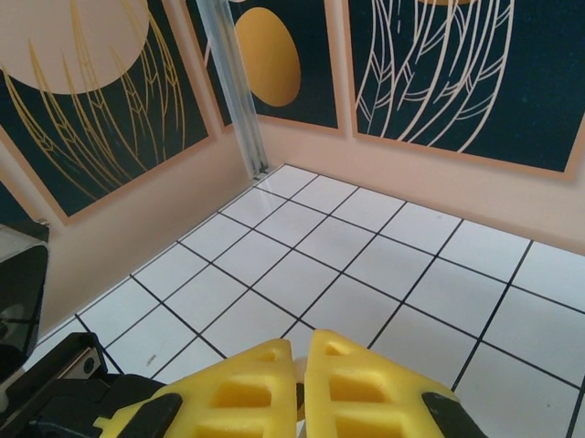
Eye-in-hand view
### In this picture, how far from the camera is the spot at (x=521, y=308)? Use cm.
Depth: 44.2 cm.

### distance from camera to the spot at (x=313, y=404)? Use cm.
Depth: 6.0 cm.

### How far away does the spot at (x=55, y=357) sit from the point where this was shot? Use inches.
Looks like 5.3 in.

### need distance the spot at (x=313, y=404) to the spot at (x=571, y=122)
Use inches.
It's about 19.9 in.

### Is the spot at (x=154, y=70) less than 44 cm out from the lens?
no

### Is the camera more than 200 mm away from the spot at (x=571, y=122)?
yes

